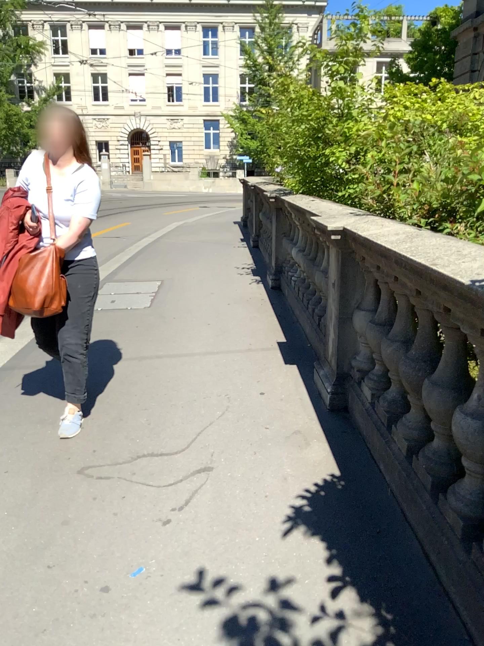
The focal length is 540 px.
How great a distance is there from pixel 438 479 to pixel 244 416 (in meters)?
1.29

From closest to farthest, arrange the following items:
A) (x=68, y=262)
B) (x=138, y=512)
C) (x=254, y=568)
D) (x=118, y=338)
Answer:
(x=254, y=568) < (x=138, y=512) < (x=68, y=262) < (x=118, y=338)

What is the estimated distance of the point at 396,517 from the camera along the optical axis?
6.94 ft

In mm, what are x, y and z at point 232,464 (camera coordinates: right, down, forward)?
(-53, 678, 2537)

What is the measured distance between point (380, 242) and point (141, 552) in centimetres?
151

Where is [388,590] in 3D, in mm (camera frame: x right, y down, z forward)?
(477, 884, 1758)

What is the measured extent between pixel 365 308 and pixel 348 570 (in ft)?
4.66

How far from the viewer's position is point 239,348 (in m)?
4.13

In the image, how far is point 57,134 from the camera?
271 cm

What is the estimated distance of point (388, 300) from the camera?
2.60 m

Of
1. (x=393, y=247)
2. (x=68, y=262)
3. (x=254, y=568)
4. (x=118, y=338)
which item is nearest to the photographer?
(x=254, y=568)

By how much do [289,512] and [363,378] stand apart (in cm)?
97

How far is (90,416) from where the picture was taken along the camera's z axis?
307 cm

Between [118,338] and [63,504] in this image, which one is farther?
[118,338]

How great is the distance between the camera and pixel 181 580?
1833mm

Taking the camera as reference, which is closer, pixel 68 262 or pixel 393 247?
pixel 393 247

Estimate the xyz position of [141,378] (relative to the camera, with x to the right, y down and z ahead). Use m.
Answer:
(-0.69, 0.39, 3.61)

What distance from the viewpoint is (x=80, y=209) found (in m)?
2.79

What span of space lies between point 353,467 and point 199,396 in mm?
1142

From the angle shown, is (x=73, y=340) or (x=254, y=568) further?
(x=73, y=340)

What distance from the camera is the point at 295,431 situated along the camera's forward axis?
283cm

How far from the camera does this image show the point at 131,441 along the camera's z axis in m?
2.77

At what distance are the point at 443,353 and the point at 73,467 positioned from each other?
5.73 ft
